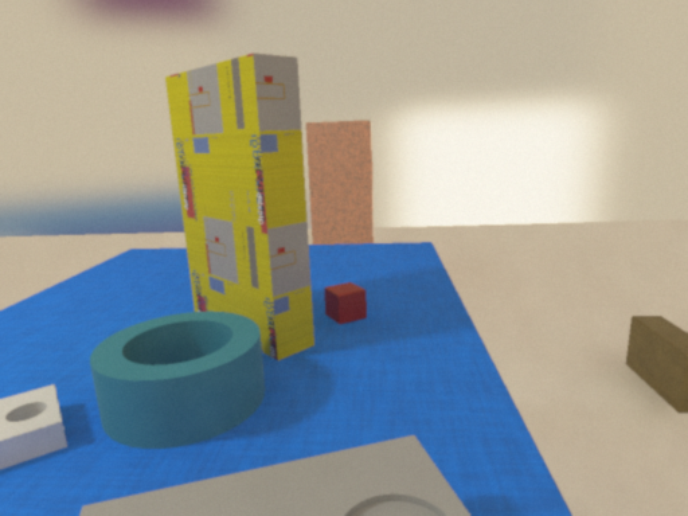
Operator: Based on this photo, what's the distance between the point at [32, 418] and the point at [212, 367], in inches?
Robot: 4.8
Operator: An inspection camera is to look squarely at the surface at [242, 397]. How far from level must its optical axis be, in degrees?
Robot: 0
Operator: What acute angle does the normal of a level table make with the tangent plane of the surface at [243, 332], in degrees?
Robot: 90
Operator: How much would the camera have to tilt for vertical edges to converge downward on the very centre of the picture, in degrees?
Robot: 75
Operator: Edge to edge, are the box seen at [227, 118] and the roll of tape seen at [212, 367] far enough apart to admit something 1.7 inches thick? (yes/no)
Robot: No.
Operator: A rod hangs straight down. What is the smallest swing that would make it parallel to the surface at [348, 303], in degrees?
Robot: 0
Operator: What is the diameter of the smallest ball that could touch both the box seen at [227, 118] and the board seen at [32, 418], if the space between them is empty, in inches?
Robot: 6.1
